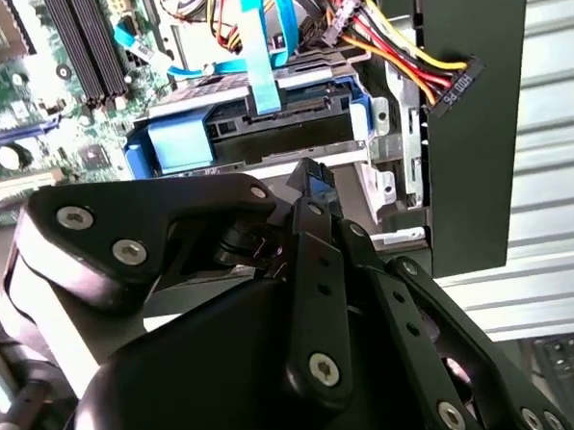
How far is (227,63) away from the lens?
23.8cm

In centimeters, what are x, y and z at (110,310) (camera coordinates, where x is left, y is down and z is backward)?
(3.2, 1.7, -6.9)

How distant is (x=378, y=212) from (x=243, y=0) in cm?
11.1

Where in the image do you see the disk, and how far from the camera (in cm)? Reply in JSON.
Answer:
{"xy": [253, 137], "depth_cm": 17.8}

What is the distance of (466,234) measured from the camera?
0.178 meters

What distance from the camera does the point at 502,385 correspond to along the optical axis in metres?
0.088

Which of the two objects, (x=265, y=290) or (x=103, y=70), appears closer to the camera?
(x=265, y=290)

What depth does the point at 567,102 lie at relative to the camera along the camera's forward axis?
0.316 m

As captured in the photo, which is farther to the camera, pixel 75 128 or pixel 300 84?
pixel 75 128

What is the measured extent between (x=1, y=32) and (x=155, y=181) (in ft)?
0.961

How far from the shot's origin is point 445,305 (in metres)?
0.112

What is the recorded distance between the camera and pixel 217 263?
11.0 centimetres

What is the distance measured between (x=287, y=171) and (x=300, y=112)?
2.9cm

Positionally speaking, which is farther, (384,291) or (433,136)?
(433,136)

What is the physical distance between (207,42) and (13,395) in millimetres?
502

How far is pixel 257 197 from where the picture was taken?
4.47 inches

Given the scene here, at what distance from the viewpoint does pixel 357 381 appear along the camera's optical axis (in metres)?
0.076

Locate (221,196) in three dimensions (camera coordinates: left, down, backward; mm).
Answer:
(18, -5, -104)
